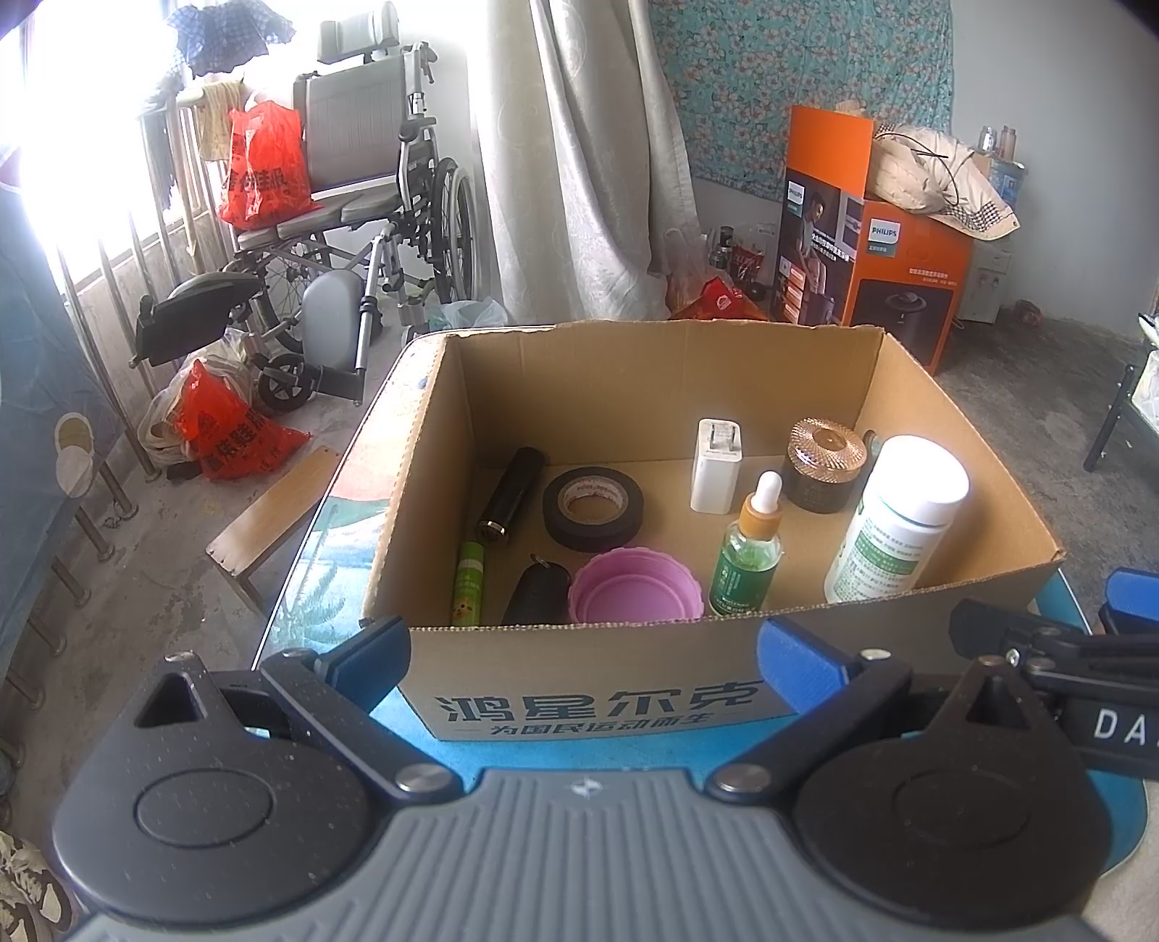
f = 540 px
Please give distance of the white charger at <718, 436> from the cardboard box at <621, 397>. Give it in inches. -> The distance is about 2.8in.
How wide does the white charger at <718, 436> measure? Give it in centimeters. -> 2.9cm or so.
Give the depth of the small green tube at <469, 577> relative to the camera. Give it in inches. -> 12.2in, roughly.
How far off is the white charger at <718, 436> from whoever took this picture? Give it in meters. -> That's 0.343m.
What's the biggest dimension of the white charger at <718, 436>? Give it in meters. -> I make the white charger at <718, 436> about 0.063m.
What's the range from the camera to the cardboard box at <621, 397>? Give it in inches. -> The cardboard box at <621, 397> sits about 14.4in away.
